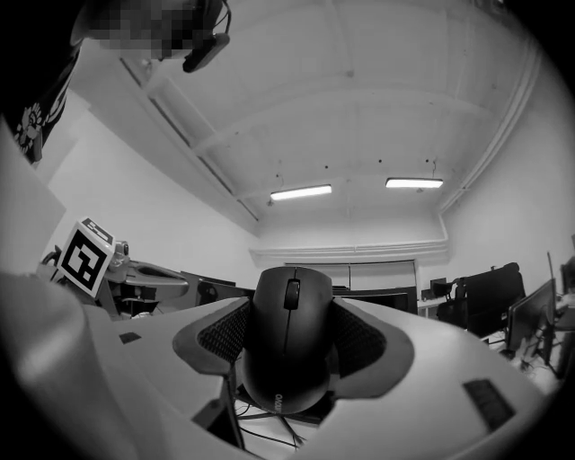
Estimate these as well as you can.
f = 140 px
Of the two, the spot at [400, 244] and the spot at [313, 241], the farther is the spot at [313, 241].
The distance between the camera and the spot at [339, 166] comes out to 8.5 feet.
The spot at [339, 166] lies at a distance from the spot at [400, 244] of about 7.5 feet.
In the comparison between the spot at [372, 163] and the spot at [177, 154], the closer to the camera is the spot at [177, 154].
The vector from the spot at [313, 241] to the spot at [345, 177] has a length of 6.0 feet.
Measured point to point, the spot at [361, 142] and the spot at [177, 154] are 11.0 feet apart.
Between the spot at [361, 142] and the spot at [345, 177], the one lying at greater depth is the spot at [345, 177].
